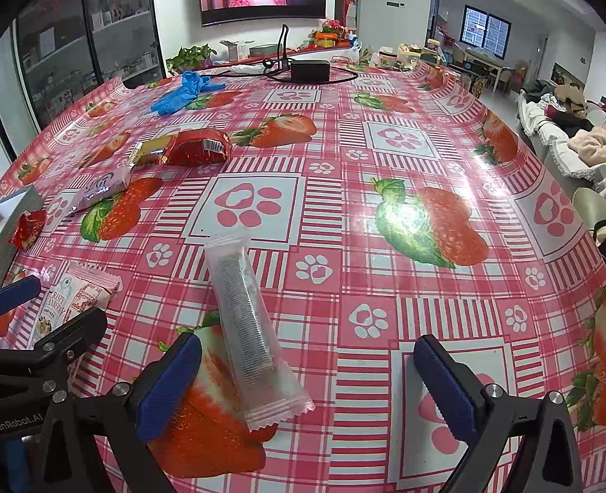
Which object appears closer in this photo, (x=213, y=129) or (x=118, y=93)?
(x=213, y=129)

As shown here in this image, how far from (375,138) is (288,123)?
9.2 cm

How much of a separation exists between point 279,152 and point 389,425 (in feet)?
0.691

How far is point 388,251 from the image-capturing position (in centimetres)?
14.2

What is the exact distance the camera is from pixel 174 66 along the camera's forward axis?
141.9 centimetres

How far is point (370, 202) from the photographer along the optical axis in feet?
0.551

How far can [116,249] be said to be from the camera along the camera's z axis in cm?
14.6

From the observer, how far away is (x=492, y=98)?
8.489 ft

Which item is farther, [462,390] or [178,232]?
[178,232]

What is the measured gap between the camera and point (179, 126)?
0.268m

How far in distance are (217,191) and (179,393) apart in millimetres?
140

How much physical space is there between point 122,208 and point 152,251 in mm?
73

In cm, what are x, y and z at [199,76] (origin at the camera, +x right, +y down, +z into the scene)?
(-18.5, -30.7, 35.5)

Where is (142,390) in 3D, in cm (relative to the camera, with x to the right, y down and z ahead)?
(-5.1, 4.4, 5.8)

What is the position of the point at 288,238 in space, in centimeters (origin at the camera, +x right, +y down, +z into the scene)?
(-0.8, -0.5, 14.9)

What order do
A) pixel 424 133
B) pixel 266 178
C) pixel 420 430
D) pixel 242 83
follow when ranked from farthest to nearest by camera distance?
1. pixel 242 83
2. pixel 424 133
3. pixel 266 178
4. pixel 420 430

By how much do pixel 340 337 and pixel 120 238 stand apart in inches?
6.50

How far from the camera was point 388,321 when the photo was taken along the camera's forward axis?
116 mm

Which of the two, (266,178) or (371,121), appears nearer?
(266,178)

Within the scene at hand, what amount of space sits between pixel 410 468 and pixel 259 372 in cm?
8.1

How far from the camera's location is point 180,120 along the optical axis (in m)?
0.281

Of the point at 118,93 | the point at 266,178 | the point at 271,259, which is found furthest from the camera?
the point at 118,93

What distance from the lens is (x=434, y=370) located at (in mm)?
81
